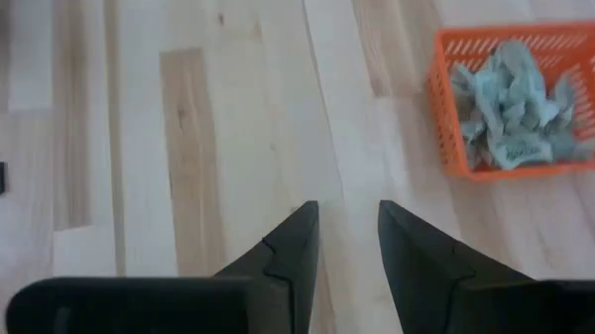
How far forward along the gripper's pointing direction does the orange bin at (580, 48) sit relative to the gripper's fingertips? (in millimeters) approximately 185mm
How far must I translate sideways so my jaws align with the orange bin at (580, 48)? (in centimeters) right 20.7cm
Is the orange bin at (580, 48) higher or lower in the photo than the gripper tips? higher
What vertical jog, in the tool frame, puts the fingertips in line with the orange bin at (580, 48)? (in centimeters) up 4.8cm
